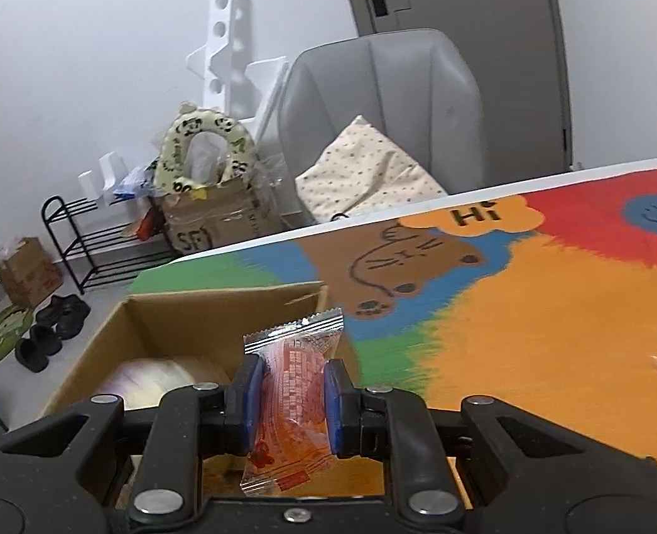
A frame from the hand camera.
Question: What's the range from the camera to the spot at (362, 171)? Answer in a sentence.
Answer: That's 1.04 metres.

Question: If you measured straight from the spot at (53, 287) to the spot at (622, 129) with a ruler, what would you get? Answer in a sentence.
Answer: It comes to 2.81 metres.

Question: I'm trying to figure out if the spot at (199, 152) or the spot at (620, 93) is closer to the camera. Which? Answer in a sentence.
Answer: It looks like the spot at (620, 93) is nearer.

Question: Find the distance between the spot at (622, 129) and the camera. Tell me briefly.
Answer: About 1.40 metres.

